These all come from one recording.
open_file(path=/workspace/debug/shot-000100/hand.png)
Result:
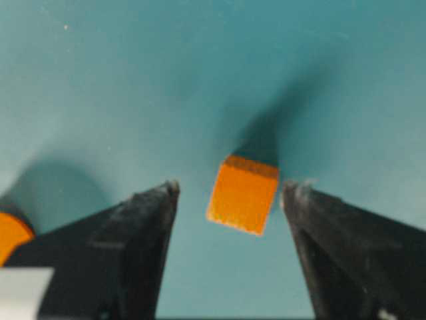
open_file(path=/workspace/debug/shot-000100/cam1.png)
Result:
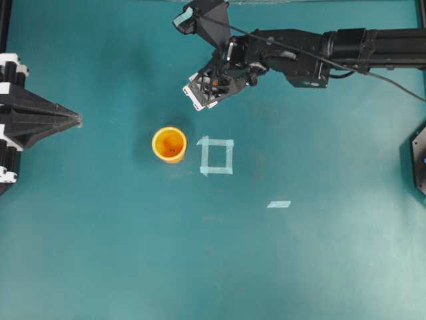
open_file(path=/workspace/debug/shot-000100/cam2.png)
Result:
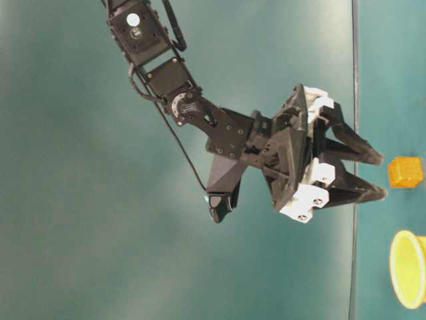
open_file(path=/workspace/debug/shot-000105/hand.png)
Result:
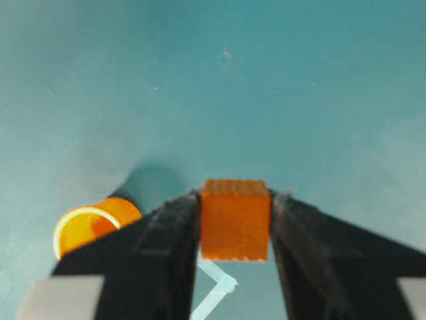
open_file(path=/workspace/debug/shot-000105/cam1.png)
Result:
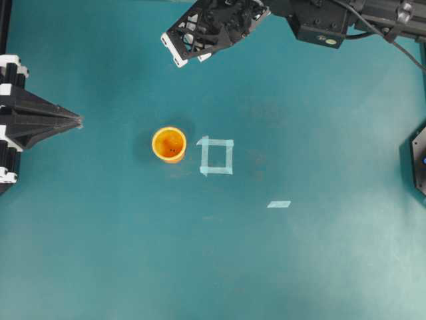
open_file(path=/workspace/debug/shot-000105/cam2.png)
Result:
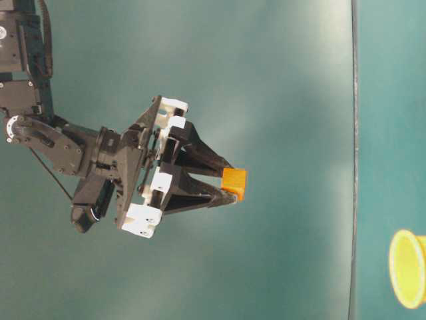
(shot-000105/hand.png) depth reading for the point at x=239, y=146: 30.6 cm
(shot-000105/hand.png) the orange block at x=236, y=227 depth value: 13.4 cm
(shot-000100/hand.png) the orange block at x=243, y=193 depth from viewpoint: 15.4 cm
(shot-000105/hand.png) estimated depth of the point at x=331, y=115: 29.1 cm
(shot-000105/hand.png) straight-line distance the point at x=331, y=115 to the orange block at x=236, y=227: 18.1 cm
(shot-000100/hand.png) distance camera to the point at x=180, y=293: 20.2 cm
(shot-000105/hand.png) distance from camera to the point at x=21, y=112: 32.4 cm
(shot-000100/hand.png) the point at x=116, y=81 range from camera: 18.0 cm
